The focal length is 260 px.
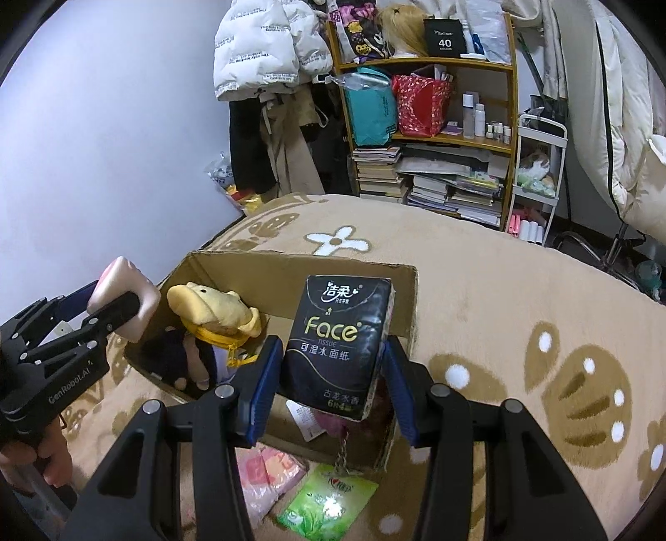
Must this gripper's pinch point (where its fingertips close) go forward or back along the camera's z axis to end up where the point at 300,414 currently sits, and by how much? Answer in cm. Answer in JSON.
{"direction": "forward", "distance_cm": 9.6}

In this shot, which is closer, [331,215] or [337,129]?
[331,215]

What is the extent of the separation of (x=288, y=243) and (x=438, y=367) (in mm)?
311

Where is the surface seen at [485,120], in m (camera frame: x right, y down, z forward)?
(0.628, -0.633, 0.769)

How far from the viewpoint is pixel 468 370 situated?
0.226 meters

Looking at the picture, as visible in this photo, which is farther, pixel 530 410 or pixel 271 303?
pixel 271 303

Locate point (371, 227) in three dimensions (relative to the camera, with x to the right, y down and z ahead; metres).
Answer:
(0.070, -0.083, 0.438)

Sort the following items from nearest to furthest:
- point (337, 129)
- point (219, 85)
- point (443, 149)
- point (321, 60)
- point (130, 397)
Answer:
point (130, 397) → point (219, 85) → point (321, 60) → point (443, 149) → point (337, 129)

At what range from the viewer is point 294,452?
11.7cm

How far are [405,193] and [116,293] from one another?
1118 millimetres

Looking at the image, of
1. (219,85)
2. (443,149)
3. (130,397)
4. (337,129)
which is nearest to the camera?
(130,397)

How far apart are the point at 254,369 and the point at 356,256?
0.305 meters

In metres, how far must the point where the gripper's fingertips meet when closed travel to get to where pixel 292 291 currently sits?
0.136

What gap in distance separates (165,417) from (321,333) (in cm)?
7.4

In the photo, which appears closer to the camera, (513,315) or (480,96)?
(513,315)

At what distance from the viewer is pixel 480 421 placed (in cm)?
6.1

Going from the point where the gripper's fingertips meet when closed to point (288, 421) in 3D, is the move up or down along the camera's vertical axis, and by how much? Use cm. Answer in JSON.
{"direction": "down", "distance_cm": 10.8}

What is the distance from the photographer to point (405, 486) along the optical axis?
0.528 feet

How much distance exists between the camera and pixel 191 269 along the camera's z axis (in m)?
0.266

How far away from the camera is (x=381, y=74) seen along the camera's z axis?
0.742 metres

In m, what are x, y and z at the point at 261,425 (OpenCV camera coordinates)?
(-0.023, 0.048, 0.071)

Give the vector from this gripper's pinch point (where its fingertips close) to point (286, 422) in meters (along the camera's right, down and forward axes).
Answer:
(-0.046, 0.109, 0.093)

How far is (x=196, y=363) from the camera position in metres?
0.225

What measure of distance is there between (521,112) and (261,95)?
969 millimetres

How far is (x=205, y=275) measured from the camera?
28.5 centimetres

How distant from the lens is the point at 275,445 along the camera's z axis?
123 mm

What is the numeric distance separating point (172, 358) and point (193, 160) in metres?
1.143
